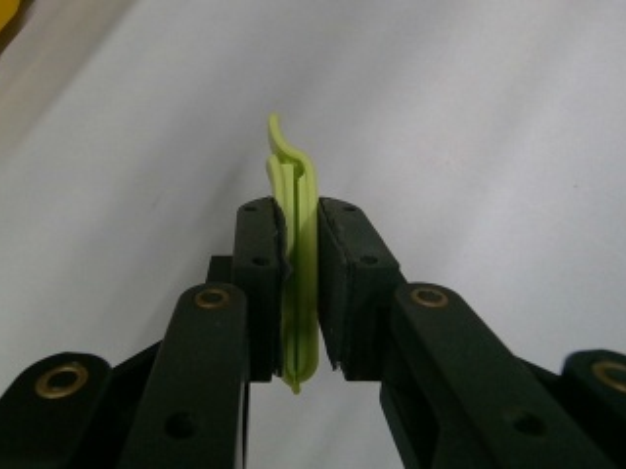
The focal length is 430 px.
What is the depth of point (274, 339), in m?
0.08
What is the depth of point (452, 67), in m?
0.16
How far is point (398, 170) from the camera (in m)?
0.15
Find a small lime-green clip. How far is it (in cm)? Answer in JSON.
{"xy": [292, 174], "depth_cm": 9.4}
